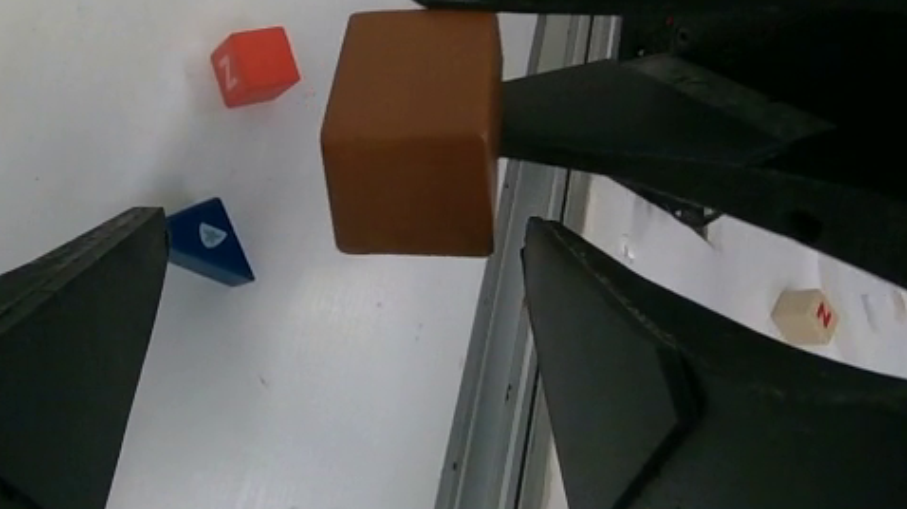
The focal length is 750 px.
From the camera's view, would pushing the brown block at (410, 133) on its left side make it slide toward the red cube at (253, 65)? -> no
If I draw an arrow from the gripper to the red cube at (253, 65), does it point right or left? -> left
